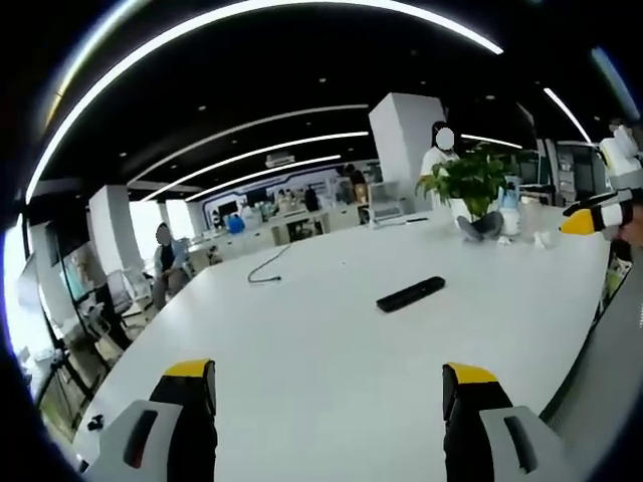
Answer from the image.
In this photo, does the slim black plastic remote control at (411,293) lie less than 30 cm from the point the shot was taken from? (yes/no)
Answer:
no
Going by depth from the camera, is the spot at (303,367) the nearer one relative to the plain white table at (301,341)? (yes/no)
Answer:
yes
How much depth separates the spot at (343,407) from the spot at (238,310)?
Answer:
about 29.1 cm
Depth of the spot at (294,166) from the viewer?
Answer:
about 501.4 cm
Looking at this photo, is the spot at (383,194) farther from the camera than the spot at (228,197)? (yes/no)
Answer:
no
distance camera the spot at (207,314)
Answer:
about 49.6 cm
